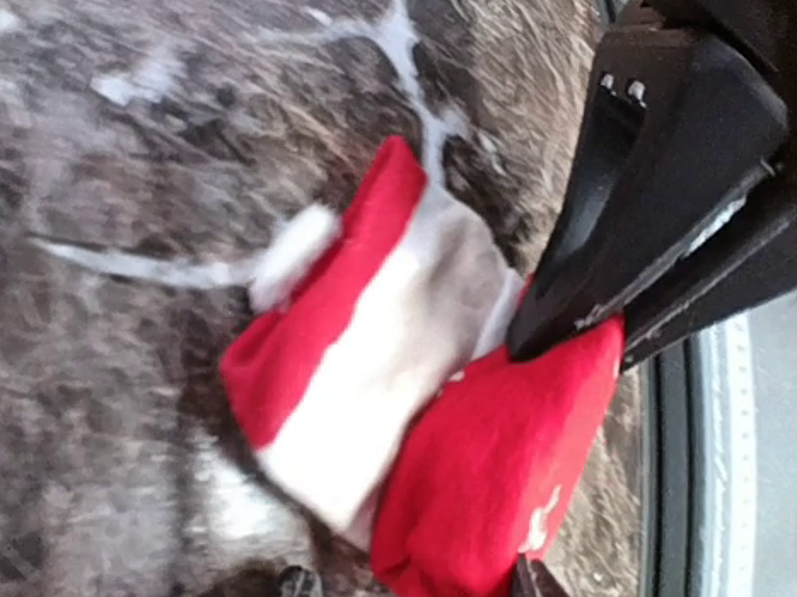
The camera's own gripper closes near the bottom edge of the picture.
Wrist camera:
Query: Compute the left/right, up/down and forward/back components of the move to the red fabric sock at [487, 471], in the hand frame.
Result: Right by 13mm, up by 15mm, forward by 12mm
